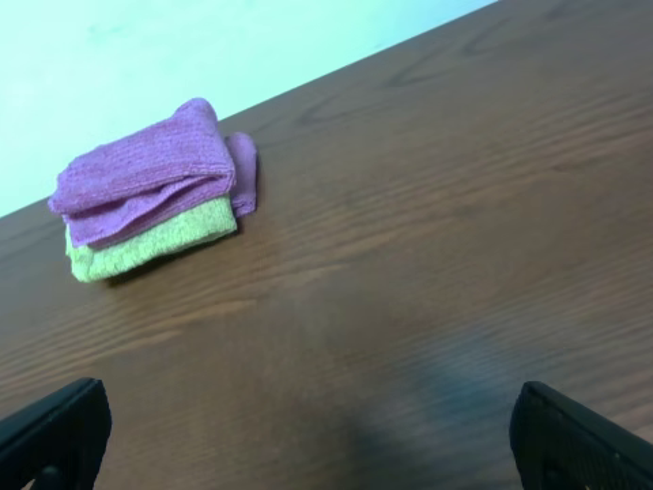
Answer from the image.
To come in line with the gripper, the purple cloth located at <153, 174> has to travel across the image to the right.
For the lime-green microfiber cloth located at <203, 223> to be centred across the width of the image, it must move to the right.
